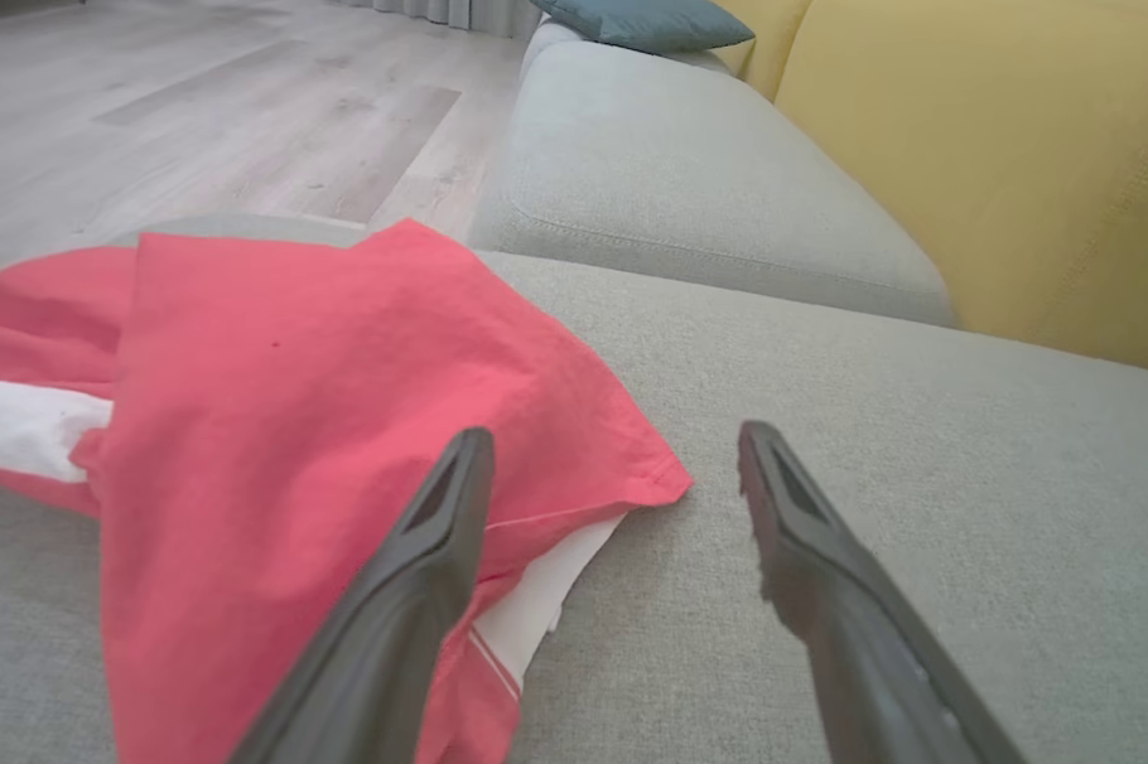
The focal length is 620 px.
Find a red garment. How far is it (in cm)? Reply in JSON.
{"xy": [295, 361], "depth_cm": 17.5}
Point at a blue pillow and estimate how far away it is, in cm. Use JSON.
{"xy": [632, 11], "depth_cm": 151.8}
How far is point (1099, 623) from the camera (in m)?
0.269
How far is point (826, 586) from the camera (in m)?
0.074
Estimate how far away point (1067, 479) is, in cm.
34.8
